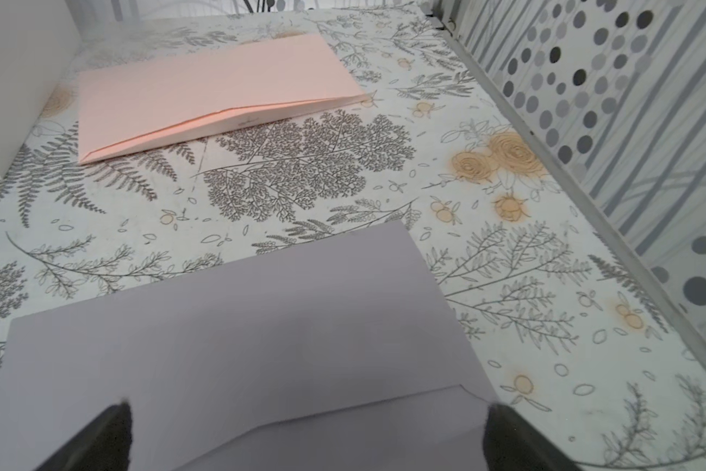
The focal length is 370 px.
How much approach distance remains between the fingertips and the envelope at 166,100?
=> roughly 23.5 cm
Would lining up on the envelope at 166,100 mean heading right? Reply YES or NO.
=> NO
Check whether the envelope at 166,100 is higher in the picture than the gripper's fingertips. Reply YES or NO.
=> YES
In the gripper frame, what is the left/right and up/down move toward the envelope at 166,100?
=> 11.5 cm left and 3.6 cm up
